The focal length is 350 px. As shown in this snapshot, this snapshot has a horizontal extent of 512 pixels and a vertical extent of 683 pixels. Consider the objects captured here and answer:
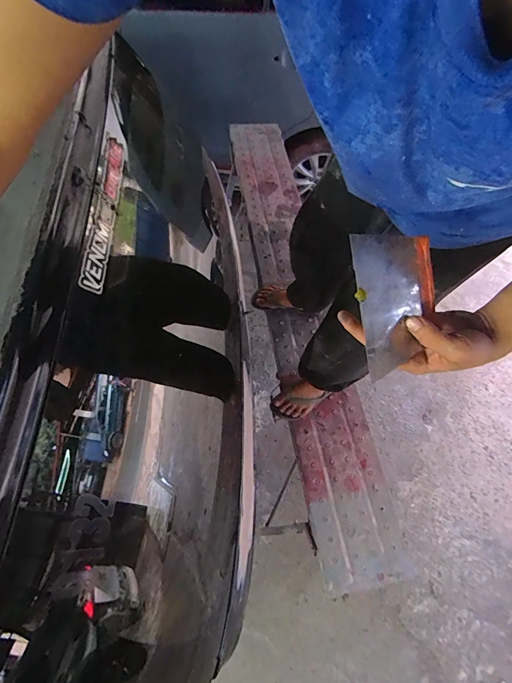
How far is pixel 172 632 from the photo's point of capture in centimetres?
72.9

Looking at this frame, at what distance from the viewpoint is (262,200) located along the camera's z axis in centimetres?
156.1

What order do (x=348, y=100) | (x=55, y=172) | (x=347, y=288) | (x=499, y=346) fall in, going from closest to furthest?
(x=348, y=100), (x=499, y=346), (x=55, y=172), (x=347, y=288)

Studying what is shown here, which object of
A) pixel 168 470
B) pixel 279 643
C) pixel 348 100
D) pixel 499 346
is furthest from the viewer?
pixel 279 643

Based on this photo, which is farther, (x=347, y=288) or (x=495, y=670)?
(x=495, y=670)

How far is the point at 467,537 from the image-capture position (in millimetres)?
1894

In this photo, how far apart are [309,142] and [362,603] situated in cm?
268.2

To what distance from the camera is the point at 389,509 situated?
1.061 meters

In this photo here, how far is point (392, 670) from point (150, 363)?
1.845m

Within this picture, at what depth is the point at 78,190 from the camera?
466mm

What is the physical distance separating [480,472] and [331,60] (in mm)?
2427

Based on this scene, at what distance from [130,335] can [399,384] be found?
1.829 metres

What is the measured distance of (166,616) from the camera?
29.78 inches

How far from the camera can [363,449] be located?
109.9 cm

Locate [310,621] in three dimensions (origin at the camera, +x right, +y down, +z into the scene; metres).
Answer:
(0.263, 1.340, 1.678)

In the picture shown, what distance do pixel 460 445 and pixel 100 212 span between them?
2.307 metres

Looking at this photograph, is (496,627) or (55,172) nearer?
(55,172)

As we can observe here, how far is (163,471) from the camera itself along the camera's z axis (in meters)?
0.904

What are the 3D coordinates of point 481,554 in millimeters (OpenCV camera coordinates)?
(1206, 1135, 1868)

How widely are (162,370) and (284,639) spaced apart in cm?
149.7

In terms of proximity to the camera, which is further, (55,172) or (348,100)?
(55,172)

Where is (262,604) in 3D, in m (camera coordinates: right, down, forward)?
(0.034, 1.317, 1.756)

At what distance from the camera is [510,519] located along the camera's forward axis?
1.949 m
